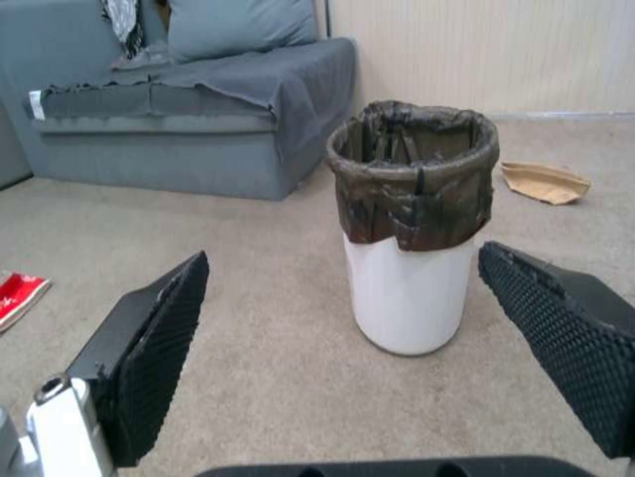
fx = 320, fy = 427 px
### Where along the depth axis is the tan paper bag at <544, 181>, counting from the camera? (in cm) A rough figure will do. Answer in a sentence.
The picture puts the tan paper bag at <544, 181> at a depth of 87 centimeters.

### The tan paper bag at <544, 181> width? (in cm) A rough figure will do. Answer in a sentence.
The real-world width of the tan paper bag at <544, 181> is close to 9 centimeters.

